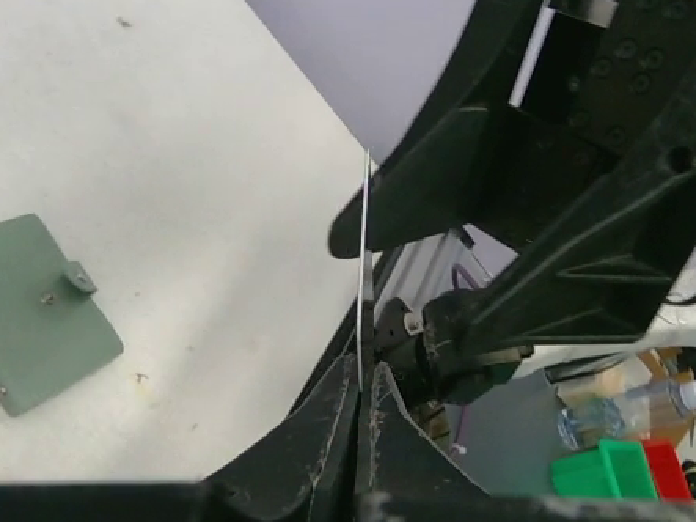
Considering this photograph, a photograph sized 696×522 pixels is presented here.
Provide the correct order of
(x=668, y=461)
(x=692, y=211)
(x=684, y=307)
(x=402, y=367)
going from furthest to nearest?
1. (x=668, y=461)
2. (x=402, y=367)
3. (x=684, y=307)
4. (x=692, y=211)

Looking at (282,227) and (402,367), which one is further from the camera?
(282,227)

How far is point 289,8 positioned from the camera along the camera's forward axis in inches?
28.87

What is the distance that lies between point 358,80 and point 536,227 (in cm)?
55.9

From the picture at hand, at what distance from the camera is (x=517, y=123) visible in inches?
9.18

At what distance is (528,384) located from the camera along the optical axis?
30.96 inches

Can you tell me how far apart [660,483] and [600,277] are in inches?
27.57

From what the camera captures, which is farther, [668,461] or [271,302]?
[668,461]

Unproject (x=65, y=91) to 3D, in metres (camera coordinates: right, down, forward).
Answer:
(-0.209, -0.124, 0.476)

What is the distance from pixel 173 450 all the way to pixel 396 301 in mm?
300

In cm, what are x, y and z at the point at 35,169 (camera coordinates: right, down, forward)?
(-21.0, -6.1, 43.0)

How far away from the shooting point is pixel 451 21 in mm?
682

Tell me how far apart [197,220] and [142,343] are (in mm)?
124

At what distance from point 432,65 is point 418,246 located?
0.676 ft

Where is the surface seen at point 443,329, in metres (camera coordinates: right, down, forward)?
(0.079, 0.056, 0.501)

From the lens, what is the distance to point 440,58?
709mm

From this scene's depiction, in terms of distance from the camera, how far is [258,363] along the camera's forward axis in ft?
1.61

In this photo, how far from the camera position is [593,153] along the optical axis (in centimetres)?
21.6

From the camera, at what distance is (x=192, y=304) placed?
0.47 m

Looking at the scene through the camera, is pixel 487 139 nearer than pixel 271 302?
Yes

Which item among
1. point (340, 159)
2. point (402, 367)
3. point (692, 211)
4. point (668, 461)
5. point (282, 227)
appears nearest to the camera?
point (692, 211)

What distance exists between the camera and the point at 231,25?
660mm

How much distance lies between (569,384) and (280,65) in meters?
0.55
